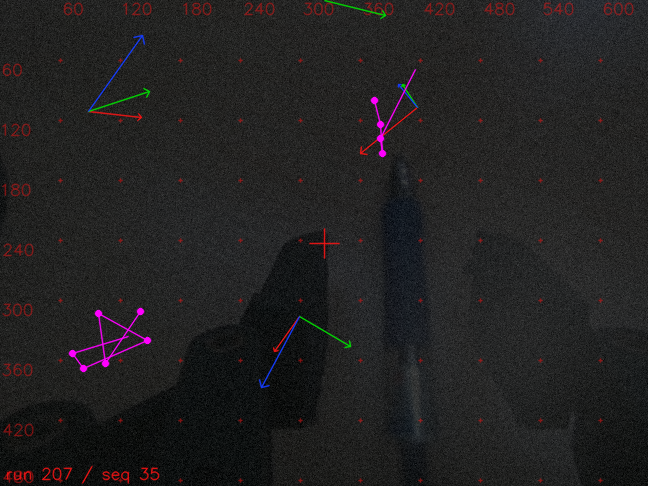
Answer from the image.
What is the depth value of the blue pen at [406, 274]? 109 mm
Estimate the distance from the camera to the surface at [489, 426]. 100 mm
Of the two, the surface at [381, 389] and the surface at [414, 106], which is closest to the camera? The surface at [381, 389]
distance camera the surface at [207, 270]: 127 mm
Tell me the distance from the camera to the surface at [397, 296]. 108 mm
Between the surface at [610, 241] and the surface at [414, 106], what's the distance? 71 mm
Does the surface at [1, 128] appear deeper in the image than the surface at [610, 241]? Yep
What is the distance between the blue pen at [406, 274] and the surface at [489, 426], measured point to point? 41 mm
